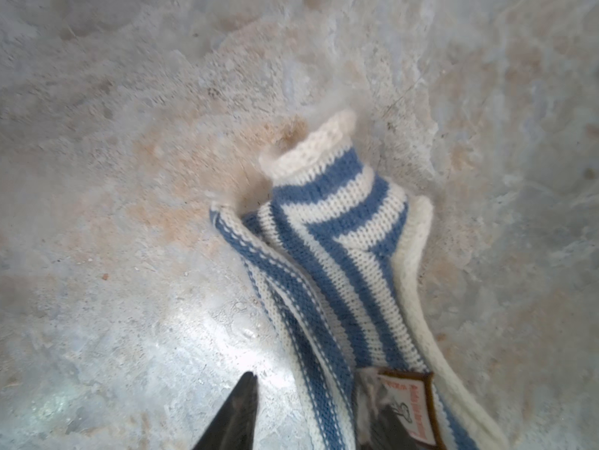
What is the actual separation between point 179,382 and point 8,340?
106mm

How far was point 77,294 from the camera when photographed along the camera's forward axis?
0.452 feet

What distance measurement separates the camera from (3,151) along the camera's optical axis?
0.144m

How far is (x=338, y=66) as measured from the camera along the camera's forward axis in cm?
12.6

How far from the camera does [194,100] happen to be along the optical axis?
0.133m

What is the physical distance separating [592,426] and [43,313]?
28.4 centimetres

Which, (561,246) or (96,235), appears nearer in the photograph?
(561,246)

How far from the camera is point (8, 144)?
14.4 cm

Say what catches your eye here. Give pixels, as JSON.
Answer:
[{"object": "blue-and-white striped knitted sweater", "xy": [342, 241]}, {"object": "brown-edged label", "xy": [409, 408]}]

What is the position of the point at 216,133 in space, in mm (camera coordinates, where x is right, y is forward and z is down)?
(-42, 132, -43)

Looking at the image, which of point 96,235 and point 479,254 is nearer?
point 479,254

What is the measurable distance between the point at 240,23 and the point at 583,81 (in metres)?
0.158

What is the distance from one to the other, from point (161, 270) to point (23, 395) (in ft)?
0.365

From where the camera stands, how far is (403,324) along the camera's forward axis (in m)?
0.114

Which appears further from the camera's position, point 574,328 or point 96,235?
point 96,235

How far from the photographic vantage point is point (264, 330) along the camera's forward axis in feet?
0.415

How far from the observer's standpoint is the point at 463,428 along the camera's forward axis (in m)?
0.103

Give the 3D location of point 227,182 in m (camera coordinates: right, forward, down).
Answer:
(-0.037, 0.130, -0.020)
